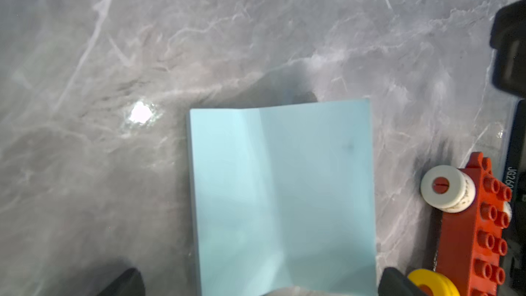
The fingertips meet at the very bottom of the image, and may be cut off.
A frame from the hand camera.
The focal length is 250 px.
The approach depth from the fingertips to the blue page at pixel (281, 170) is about 3.1 cm.
